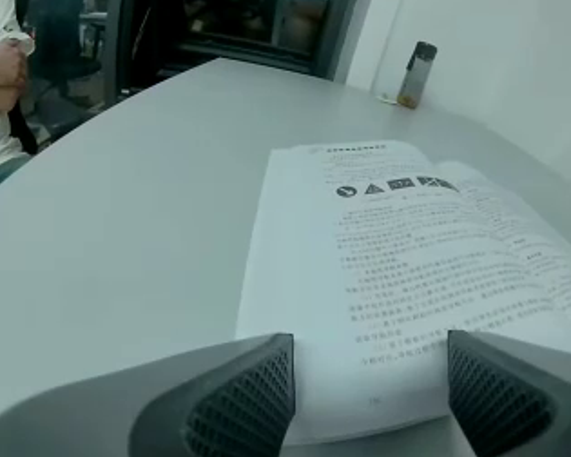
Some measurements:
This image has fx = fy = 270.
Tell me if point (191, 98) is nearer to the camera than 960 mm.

yep

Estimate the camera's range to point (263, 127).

344 mm

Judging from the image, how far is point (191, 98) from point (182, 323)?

370 mm

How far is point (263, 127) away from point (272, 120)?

37 mm

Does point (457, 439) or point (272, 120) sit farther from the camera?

point (272, 120)

